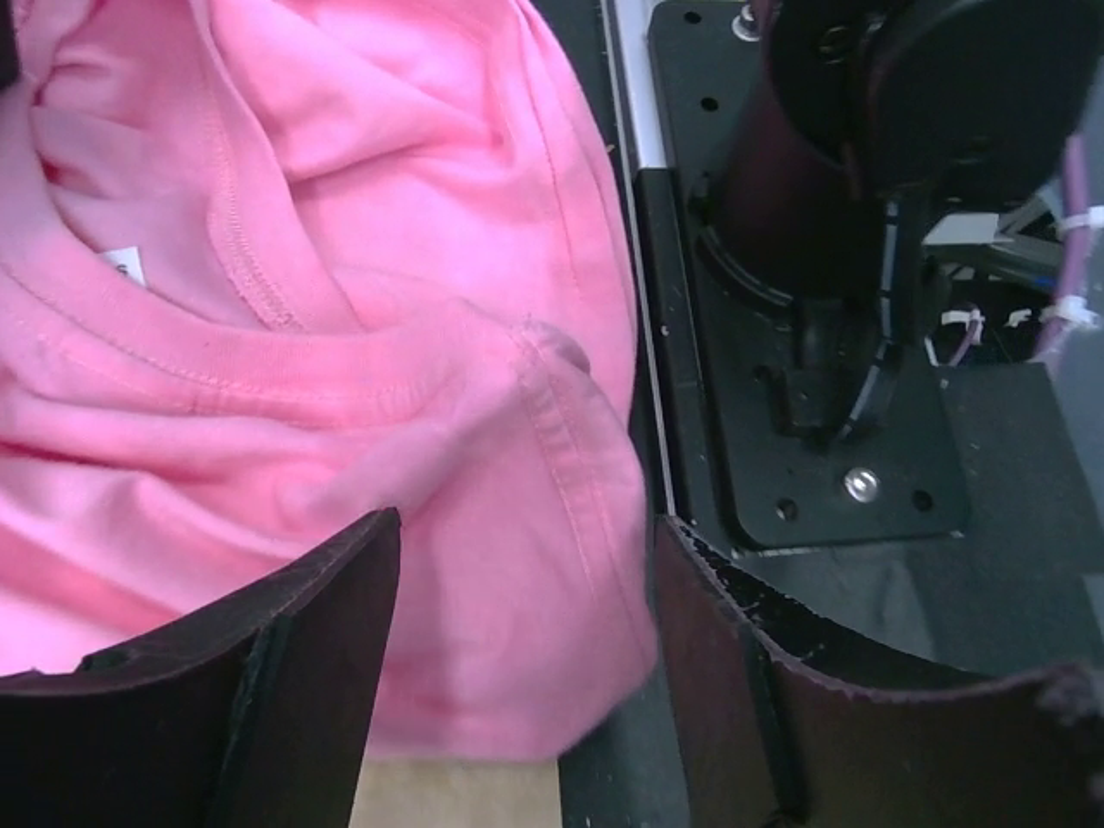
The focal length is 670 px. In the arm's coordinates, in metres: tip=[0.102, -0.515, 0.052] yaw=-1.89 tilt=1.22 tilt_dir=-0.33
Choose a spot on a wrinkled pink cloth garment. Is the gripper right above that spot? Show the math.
Wrinkled pink cloth garment: at (363, 197)
Where the gripper would land: (525, 542)
Offset right in the picture ≈ -0.054 m
Offset up in the picture ≈ 0.113 m
Picture right, in the arm's axes = (cos(yaw), sin(yaw)) = (cos(-1.89), sin(-1.89)) = (-0.314, -0.949)
Picture up, in the arm's axes = (-sin(yaw), cos(yaw)) = (0.949, -0.314)
Move = offset right × picture right + offset up × picture up = -0.054 × (-0.314, -0.949) + 0.113 × (0.949, -0.314) = (0.124, 0.016) m
Target = tip + move = (0.102, -0.515) + (0.124, 0.016) = (0.226, -0.499) m
Distance to move = √(0.124² + 0.016²) = 0.125 m
Lined up (within 0.02 m)? 0.125 ≥ 0.02, so no
